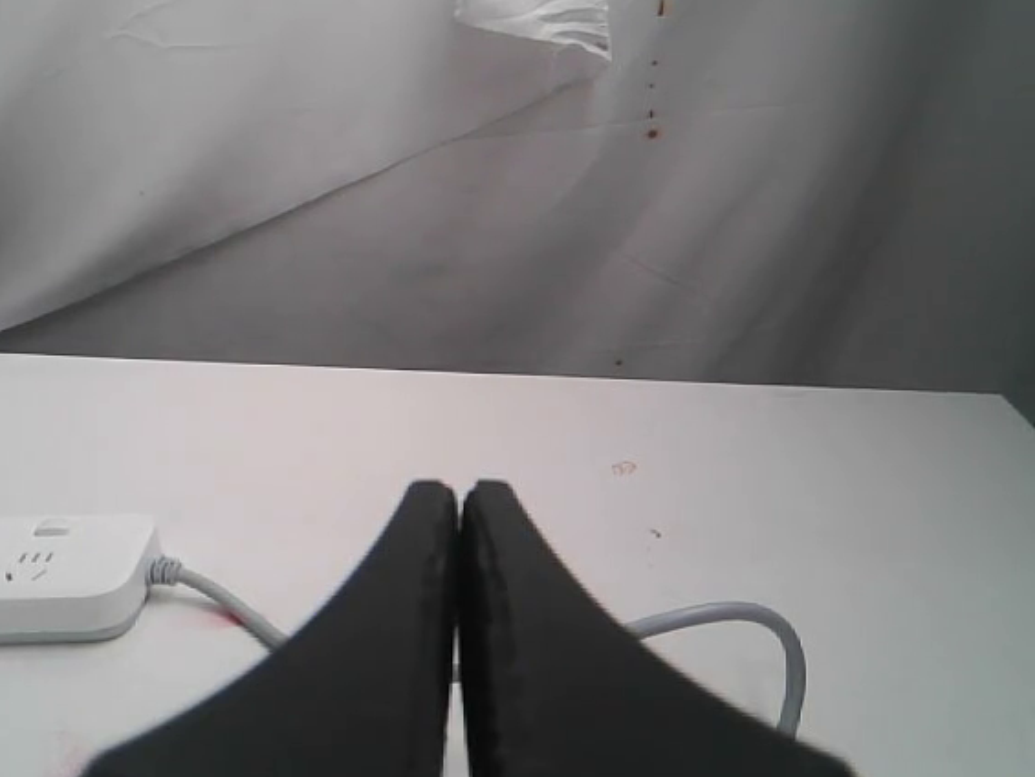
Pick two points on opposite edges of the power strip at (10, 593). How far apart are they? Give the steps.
Physical size ≈ 6.2 cm
Opposite edges: (8, 518), (12, 641)
Size in pixels = √((12 - 8)² + (641 - 518)²) = 123 px
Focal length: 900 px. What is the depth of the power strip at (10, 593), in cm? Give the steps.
Depth = focal length · physical size / size in pixels = 900 · 6.2 / 123 = 45.4 cm
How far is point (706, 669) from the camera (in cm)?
42.5
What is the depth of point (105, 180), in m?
0.945
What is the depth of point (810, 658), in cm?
42.7
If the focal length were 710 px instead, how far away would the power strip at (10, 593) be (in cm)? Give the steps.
Depth = focal length · physical size / size in pixels = 710 · 6.2 / 123 = 35.8 cm
